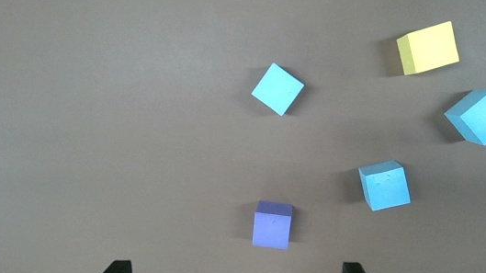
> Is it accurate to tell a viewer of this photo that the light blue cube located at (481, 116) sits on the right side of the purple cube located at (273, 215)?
yes
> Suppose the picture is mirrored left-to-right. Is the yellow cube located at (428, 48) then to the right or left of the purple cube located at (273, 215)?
left
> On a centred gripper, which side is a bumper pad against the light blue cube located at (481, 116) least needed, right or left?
left
